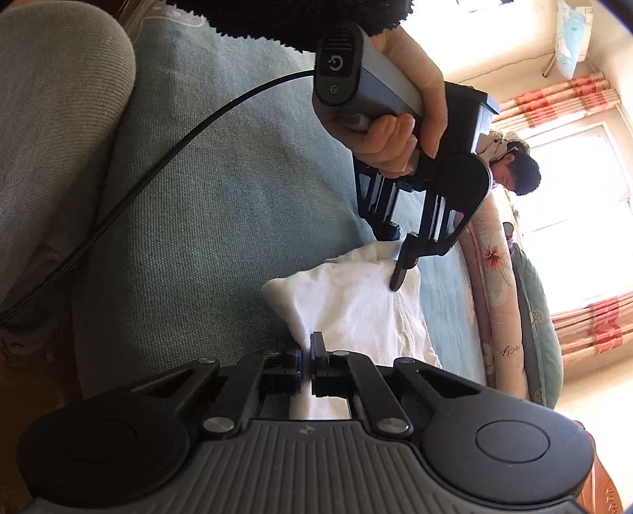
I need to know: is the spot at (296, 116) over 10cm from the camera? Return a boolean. True
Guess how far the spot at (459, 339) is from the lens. Maybe 55.7cm.
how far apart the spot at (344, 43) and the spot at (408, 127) About 6.5cm.
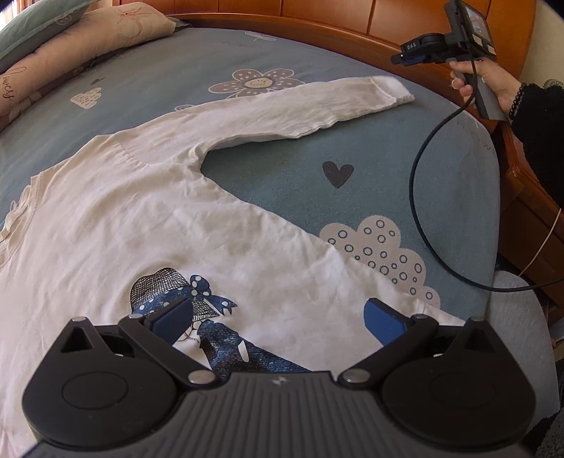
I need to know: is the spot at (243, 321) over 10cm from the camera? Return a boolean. True
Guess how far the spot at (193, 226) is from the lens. Maybe 22.3cm.
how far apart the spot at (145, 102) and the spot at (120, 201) About 23.2cm.
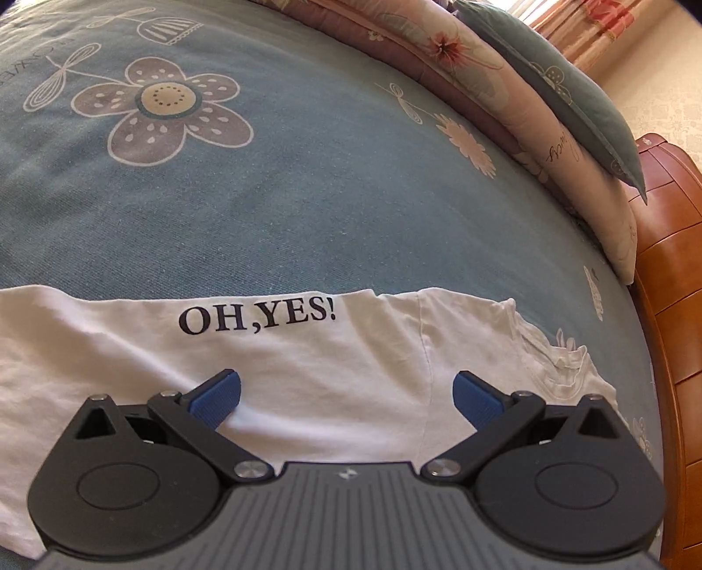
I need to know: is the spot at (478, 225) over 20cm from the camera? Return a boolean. True
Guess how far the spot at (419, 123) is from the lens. Maybe 43.0cm.
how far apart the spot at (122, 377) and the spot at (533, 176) About 86.0cm.
